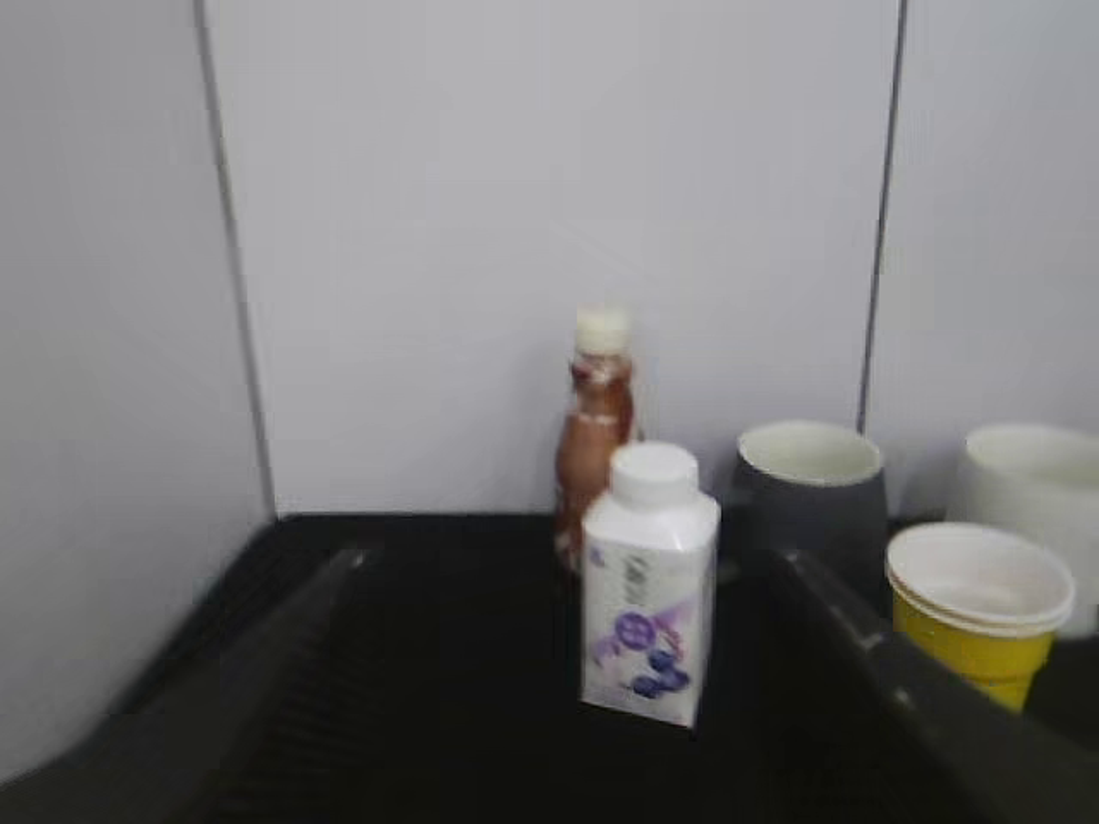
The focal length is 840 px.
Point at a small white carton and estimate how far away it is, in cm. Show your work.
Position in the image: (648, 586)
Endpoints: (637, 716), (656, 442)
Size in the image = √((656 − 637)² + (716 − 442)²) = 275 px
Real size ≈ 13.1 cm
Depth = focal length × real size ÷ size in the image = 840 × 13.1 ÷ 275 = 40.0 cm
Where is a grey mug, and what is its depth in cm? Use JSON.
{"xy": [807, 490], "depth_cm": 48.3}
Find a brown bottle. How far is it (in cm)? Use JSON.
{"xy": [596, 435], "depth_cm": 51.0}
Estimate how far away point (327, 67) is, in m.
0.535
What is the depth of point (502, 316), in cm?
58.2
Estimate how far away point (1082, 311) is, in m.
0.560
